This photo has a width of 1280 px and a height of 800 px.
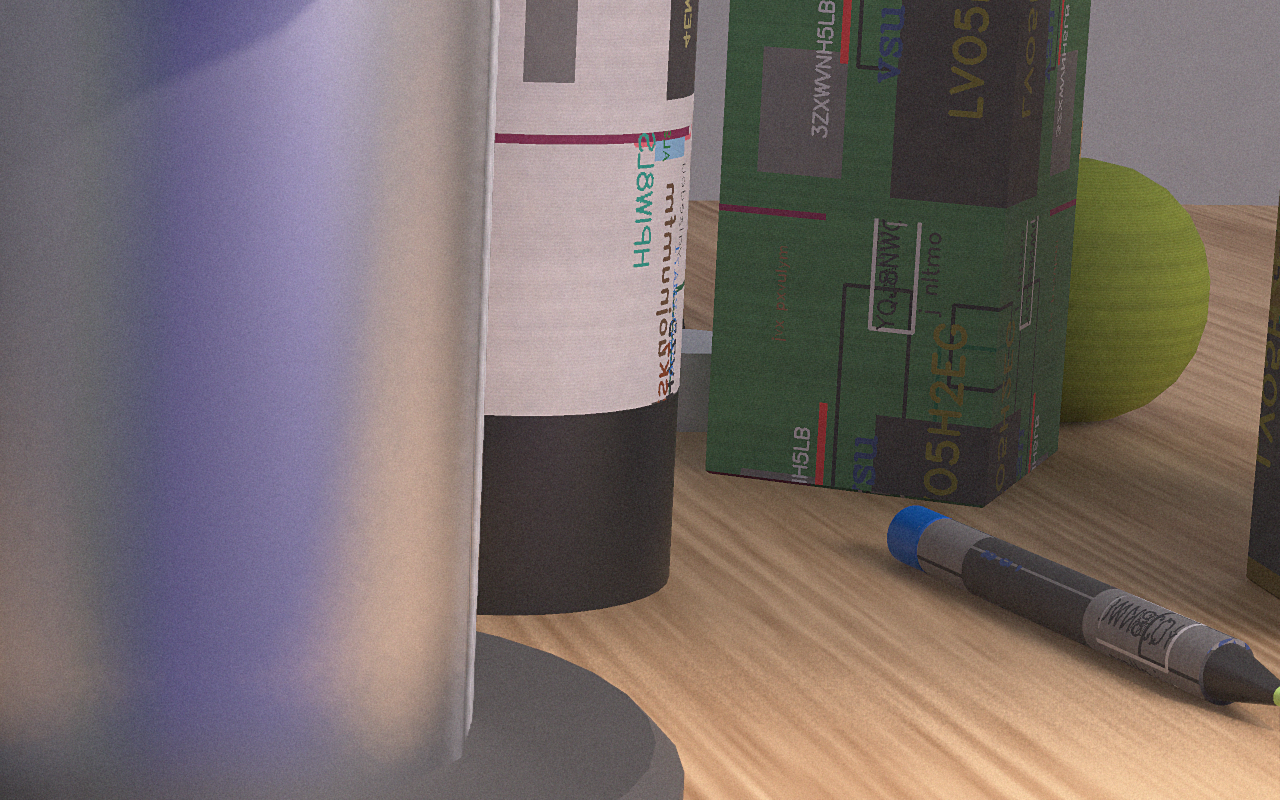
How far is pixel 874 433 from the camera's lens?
728 mm

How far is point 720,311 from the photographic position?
73.7cm

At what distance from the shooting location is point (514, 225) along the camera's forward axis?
1.948ft

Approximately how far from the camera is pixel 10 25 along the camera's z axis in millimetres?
360

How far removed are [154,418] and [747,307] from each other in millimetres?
379

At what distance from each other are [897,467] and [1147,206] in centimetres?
12.2

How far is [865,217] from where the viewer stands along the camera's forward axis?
72.0cm

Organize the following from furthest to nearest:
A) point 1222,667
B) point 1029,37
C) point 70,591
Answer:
1. point 1029,37
2. point 1222,667
3. point 70,591

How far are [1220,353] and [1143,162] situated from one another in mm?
2923

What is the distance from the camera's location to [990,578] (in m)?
0.627

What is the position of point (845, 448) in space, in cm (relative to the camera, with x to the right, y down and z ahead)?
(4.8, 1.1, 73.1)

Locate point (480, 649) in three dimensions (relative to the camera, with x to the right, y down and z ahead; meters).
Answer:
(-0.023, 0.037, 0.455)

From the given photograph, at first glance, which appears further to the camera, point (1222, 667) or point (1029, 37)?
point (1029, 37)

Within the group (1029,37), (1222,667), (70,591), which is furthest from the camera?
(1029,37)

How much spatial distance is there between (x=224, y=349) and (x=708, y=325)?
0.594 meters

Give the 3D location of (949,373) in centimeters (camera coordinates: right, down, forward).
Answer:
(7.2, -0.6, 71.9)

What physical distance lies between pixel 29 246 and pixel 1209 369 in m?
0.606

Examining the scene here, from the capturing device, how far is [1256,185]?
3.778 meters

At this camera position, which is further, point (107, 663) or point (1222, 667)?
point (1222, 667)

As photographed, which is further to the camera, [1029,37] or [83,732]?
[1029,37]

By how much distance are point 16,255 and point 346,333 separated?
0.040 m

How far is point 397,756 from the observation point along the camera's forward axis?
39.0cm

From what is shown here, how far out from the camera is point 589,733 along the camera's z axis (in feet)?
1.369
